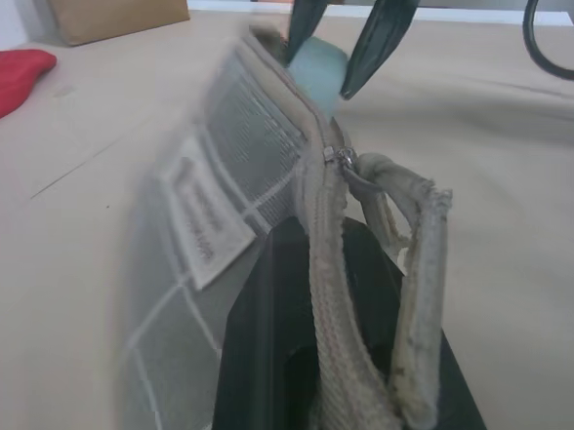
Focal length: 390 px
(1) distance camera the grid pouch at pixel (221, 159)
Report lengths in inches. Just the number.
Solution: 5.4
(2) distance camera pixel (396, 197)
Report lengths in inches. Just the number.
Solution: 3.0
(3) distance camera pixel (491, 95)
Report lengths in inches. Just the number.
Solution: 13.7
